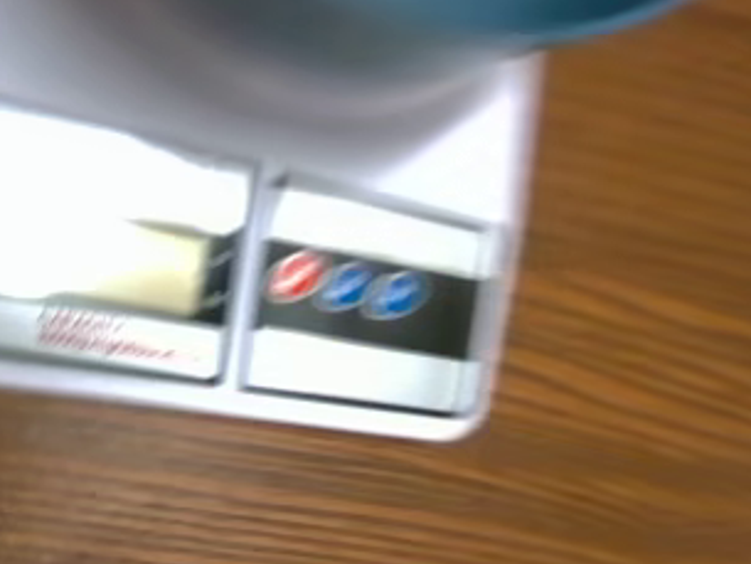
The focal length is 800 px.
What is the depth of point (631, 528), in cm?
27.3
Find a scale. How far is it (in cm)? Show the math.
Location: (220, 215)
Endpoints: (194, 409), (243, 35)
Span in the image = sqrt((243 - 194)^2 + (409 - 35)^2) = 377 px
Actual span ≈ 9.1 cm
Depth = focal length * actual span / span in the image = 800 * 9.1 / 377 = 19.3 cm
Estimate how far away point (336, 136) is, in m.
0.207
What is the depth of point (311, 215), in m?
0.207
